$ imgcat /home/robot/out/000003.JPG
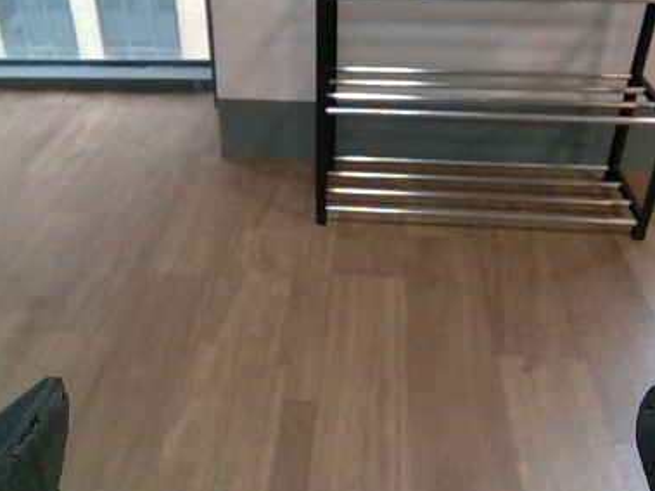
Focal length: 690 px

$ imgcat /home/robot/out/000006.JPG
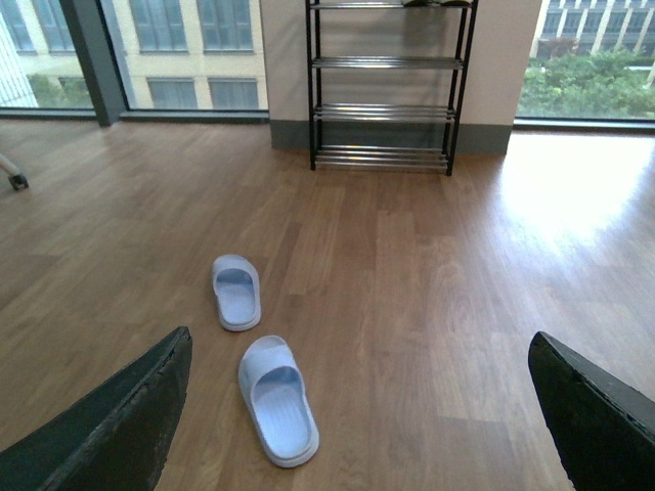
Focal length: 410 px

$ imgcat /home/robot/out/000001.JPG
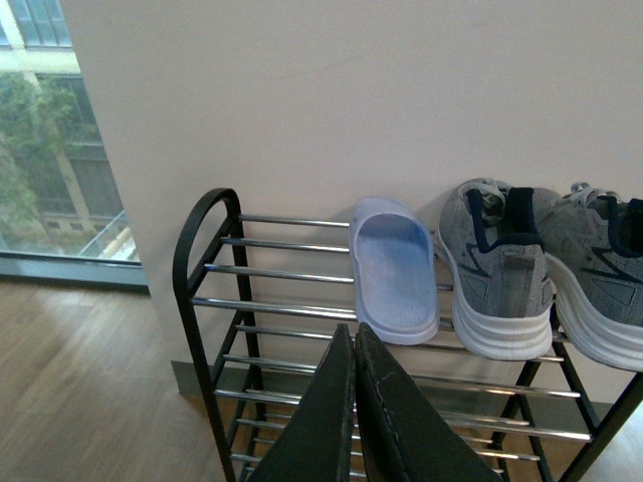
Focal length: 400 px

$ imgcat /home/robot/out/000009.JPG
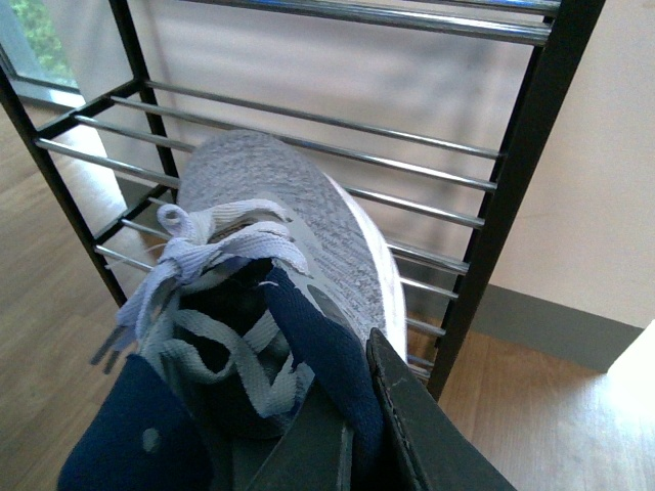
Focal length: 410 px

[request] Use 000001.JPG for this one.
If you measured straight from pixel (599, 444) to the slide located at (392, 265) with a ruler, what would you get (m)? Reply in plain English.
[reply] Pixel (599, 444) and the slide located at (392, 265) sit about 0.336 metres from each other.
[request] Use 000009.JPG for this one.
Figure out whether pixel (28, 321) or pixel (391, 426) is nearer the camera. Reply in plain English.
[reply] Between pixel (391, 426) and pixel (28, 321), the lens is nearest to pixel (391, 426).
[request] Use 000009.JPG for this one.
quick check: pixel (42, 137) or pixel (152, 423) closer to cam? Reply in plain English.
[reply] Looking at pixel (42, 137) and pixel (152, 423), the camera sits closer to pixel (152, 423).
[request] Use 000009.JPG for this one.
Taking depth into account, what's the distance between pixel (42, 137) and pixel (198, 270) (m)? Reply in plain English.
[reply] Pixel (42, 137) and pixel (198, 270) are 0.541 metres apart.
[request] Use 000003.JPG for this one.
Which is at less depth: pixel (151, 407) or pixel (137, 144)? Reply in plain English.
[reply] Looking at pixel (151, 407) and pixel (137, 144), what sits nearer the lens is pixel (151, 407).
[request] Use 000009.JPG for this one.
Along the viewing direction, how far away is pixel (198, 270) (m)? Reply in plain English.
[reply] The estimated depth of pixel (198, 270) from the camera is 0.119 metres.
